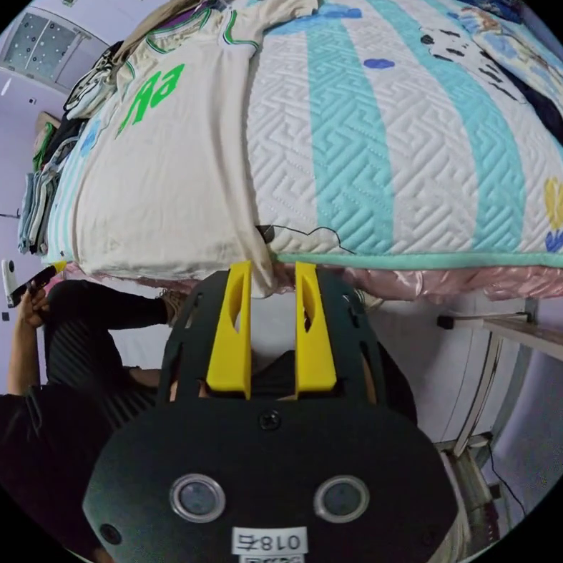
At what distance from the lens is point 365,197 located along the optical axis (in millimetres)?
135

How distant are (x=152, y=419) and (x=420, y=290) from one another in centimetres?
25.0

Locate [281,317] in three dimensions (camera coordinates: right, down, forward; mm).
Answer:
(1, 129, 724)

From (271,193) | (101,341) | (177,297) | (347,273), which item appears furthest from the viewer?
(177,297)

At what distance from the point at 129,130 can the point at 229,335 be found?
0.444 m

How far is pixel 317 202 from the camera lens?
147 mm

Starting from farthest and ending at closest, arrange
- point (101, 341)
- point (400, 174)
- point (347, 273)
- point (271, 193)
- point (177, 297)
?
point (177, 297) → point (101, 341) → point (347, 273) → point (271, 193) → point (400, 174)

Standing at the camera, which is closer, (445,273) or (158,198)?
(445,273)

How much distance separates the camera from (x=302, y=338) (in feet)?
0.247

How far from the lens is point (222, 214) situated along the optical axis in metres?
0.177

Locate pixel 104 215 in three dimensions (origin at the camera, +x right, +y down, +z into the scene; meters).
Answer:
(-0.298, -0.106, 0.247)

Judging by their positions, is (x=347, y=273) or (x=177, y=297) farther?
(x=177, y=297)

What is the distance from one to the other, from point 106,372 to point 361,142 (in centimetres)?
55.8

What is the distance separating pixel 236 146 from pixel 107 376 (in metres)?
0.482

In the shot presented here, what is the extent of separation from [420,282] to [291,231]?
146mm

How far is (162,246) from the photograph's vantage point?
0.716ft

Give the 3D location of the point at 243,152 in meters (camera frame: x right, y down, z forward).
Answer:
(-0.034, -0.118, 0.159)

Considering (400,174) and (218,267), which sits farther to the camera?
(218,267)

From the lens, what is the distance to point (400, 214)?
0.436ft

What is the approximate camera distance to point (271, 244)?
176 millimetres

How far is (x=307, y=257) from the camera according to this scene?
0.180 m

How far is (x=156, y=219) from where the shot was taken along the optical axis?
209mm

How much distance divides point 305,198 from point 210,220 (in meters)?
0.096
